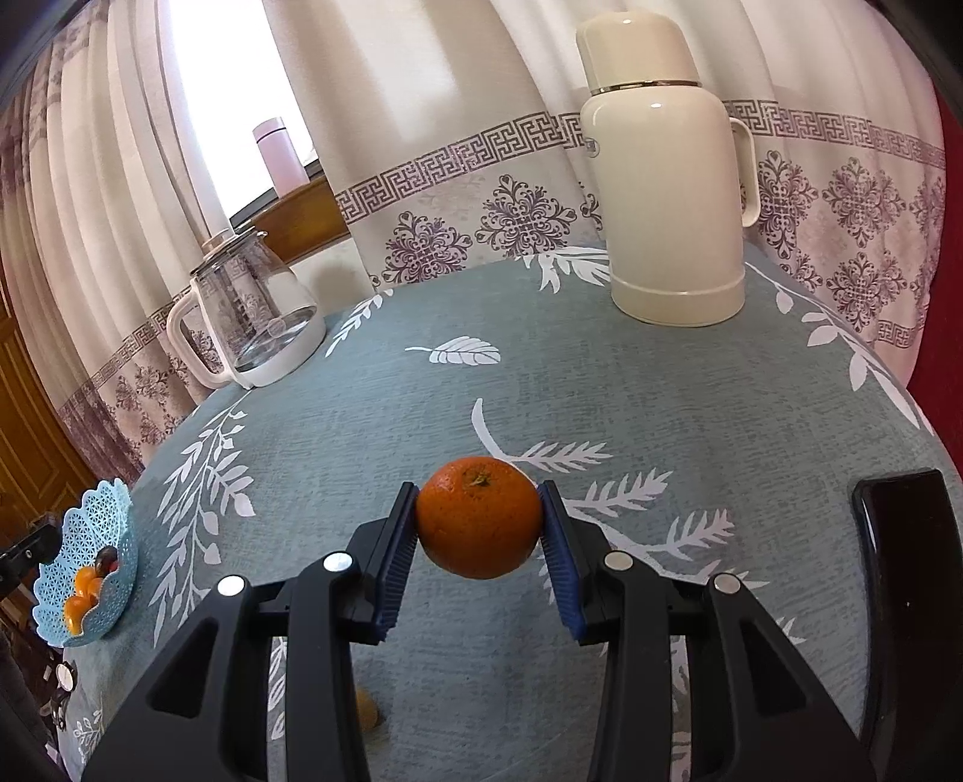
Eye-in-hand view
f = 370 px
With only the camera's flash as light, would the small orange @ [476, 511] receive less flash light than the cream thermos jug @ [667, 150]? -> no
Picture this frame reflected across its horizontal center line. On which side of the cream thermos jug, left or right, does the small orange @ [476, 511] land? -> left
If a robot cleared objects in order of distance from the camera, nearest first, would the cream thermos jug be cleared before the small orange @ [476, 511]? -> no
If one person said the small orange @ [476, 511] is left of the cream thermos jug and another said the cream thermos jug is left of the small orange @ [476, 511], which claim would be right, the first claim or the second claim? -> the first claim
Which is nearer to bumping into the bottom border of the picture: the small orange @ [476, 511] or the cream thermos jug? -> the small orange
